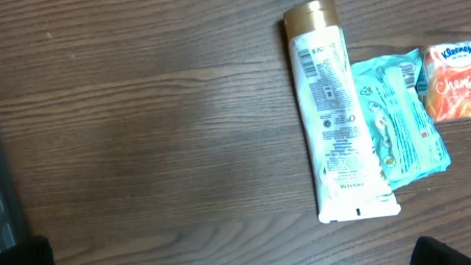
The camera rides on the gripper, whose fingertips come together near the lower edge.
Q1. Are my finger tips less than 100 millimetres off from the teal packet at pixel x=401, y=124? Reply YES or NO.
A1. NO

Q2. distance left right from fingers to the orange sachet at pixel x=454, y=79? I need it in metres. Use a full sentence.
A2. The sideways correction needed to align the end effector with the orange sachet at pixel x=454, y=79 is 0.212 metres right.

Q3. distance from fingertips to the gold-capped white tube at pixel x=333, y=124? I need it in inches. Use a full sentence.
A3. The gap from the gripper tips to the gold-capped white tube at pixel x=333, y=124 is around 9.5 inches.

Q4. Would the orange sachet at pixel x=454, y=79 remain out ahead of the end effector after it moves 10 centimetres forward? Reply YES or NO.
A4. YES

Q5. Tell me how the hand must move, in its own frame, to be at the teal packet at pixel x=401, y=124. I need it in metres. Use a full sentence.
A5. Measured from the fingertips in gripper coordinates, the teal packet at pixel x=401, y=124 lies 0.166 metres right, 0.058 metres down and 0.220 metres forward.

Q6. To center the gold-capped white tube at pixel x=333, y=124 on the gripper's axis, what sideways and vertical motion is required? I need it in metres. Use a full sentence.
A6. The alignment correction needed for the gold-capped white tube at pixel x=333, y=124 in the tool frame is 0.099 metres right and 0.055 metres down.

